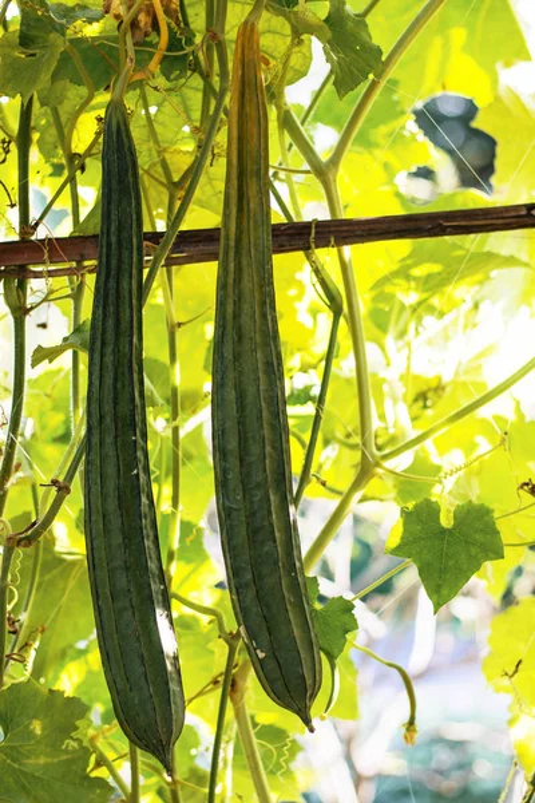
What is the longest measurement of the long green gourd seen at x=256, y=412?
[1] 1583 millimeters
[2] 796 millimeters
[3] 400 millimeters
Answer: [3]
